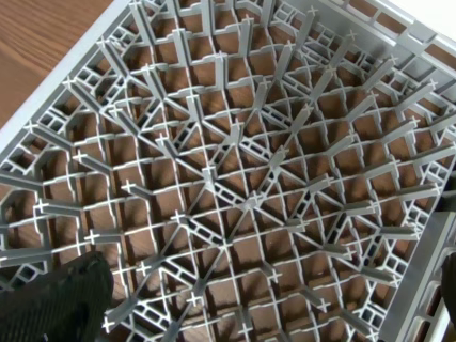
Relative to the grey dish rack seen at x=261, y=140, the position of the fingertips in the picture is lower.
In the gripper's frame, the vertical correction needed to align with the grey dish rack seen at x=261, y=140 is 109 mm down.
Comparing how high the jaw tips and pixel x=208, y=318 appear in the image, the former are higher.
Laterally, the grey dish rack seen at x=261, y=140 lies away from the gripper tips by 16 mm left.
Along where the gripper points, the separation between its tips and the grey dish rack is 326 mm.
